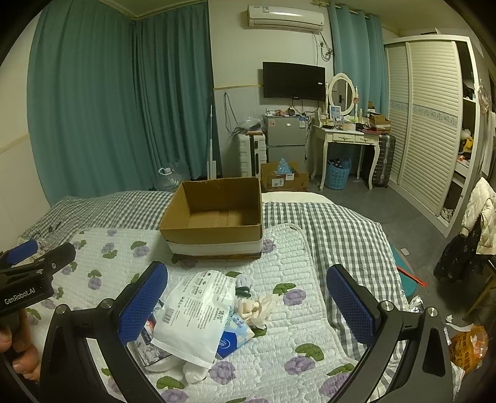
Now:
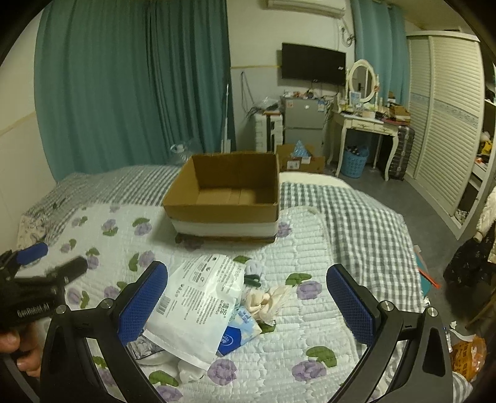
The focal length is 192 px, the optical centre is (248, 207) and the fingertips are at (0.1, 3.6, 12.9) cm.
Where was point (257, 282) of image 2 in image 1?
[248, 293]
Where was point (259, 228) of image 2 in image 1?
[246, 246]
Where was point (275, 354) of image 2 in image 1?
[268, 354]
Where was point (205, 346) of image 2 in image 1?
[206, 348]
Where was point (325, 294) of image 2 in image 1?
[309, 299]
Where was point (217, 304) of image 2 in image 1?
[214, 311]
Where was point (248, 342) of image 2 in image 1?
[243, 344]
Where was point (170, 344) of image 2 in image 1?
[176, 348]
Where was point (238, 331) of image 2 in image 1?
[234, 335]
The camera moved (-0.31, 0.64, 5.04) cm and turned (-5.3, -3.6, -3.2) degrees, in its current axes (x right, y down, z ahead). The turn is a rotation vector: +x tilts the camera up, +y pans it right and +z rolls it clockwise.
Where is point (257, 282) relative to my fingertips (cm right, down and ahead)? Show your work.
Match in image 1: (248, 293)
Lens distortion: small
Corrected for the turn = (248, 293) rotated by (5.3, 3.6, 3.2) degrees = (256, 273)
Disparity in y = 273 − 282 = -9 px, too small to triangulate
Depth by eye ≈ 31.0 cm
Right of the camera ≈ 1.7 cm
Down from the camera ≈ 12.9 cm
Offset = (right, down, depth) − fingertips = (1.7, 12.9, 31.0) − (0.1, 3.6, 12.9) = (1.6, 9.3, 18.1) cm
Is that point where the fingertips would close? no
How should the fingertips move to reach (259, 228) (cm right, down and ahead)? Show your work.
Match in image 1: (246, 246)
Lens distortion: small
Corrected for the turn = (246, 246) rotated by (5.3, 3.6, 3.2) degrees = (256, 228)
Disparity in x = 256 − 259 = -3 px, too small to triangulate
Depth by eye ≈ 36.1 cm
Right of the camera = (x − centre x) × depth / focal length = (259 − 248) × 36.1 / 192 = 2.1 cm
Down from the camera = (y − centre y) × depth / focal length = (228 − 207) × 36.1 / 192 = 3.9 cm
Offset = (right, down, depth) − fingertips = (2.1, 3.9, 36.1) − (0.1, 3.6, 12.9) = (2.0, 0.3, 23.2) cm
Is that point where the fingertips would close? no
